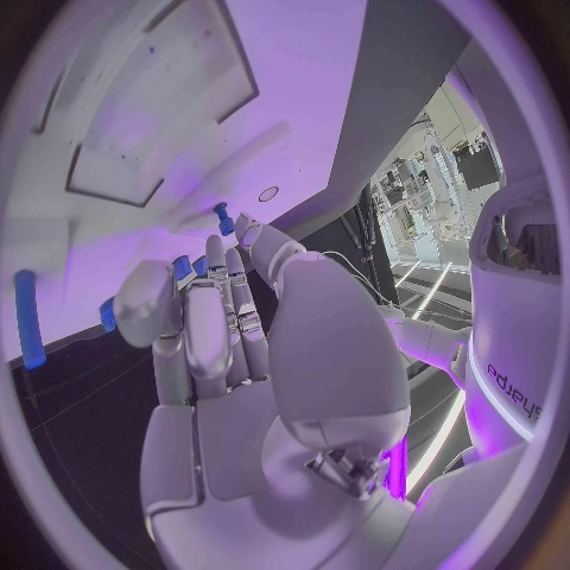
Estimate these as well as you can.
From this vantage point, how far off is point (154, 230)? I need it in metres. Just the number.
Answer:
0.103
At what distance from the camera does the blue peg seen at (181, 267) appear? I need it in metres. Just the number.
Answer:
0.161
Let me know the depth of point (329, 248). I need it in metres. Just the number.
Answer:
0.667
